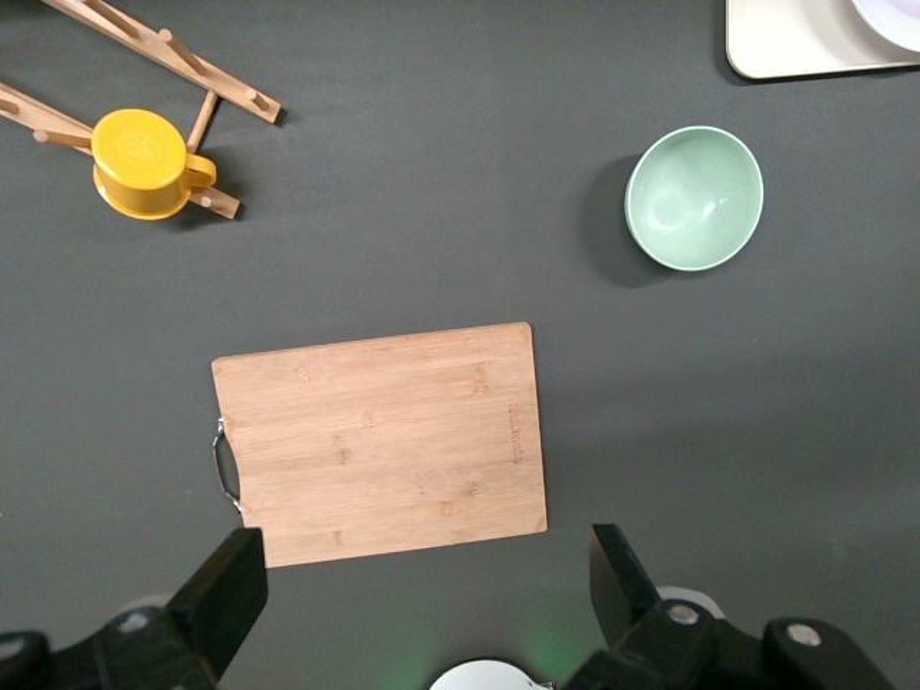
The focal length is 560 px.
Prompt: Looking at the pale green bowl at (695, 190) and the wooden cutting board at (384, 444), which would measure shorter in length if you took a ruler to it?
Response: The pale green bowl

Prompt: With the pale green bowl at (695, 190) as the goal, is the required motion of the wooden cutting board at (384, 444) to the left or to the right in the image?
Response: Right

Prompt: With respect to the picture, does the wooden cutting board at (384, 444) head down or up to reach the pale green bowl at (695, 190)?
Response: Up

